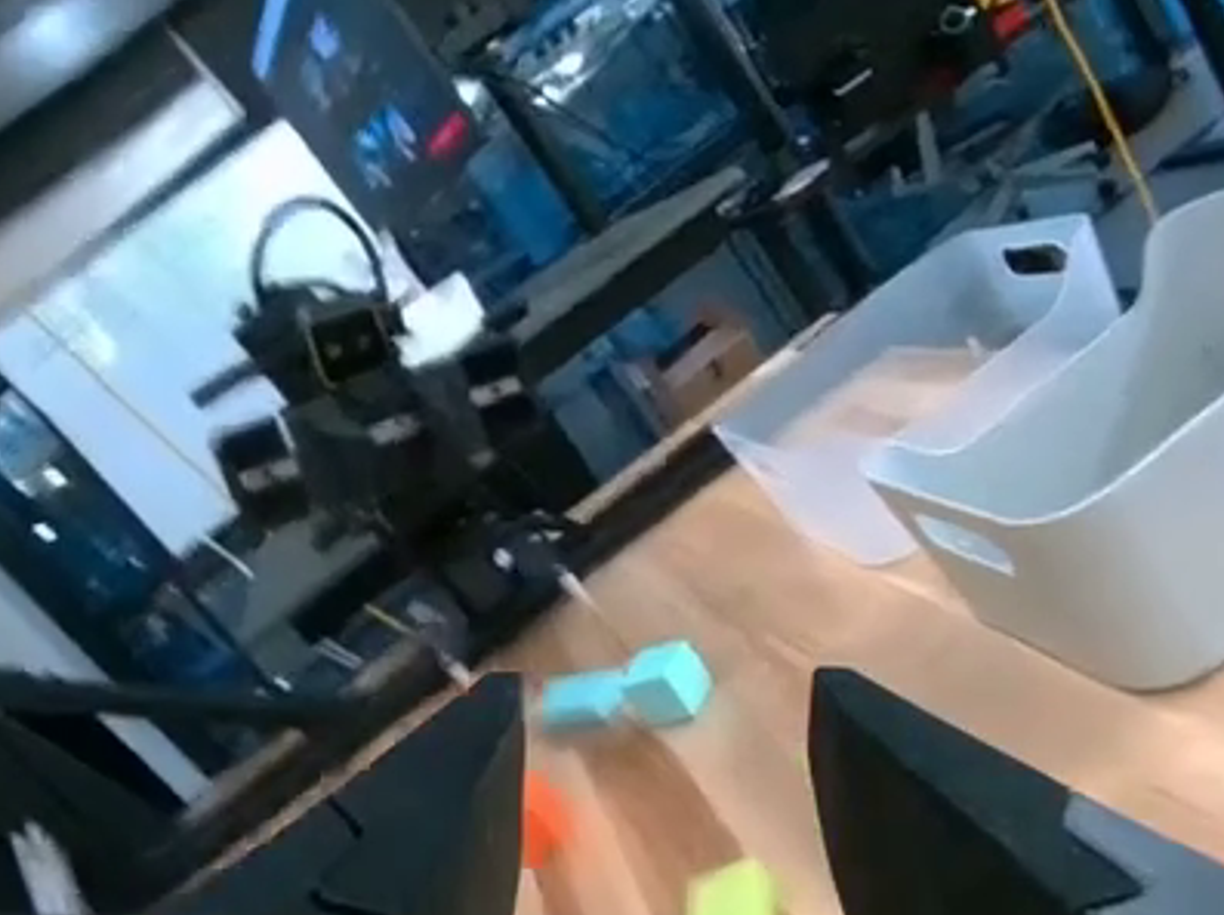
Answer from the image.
Q: What's the depth to the lime green block at (735, 894)?
[A] 36.0 cm [B] 24.0 cm [C] 10.7 cm [D] 16.0 cm
A: [A] 36.0 cm
Q: Would you say the light blue block at (667, 685) is wider than 2.3 cm?
[A] Yes [B] No
A: [A] Yes
Q: depth from camera for the light blue block at (667, 685)
[A] 33.1 cm [B] 119.6 cm [C] 50.8 cm [D] 77.9 cm
A: [C] 50.8 cm
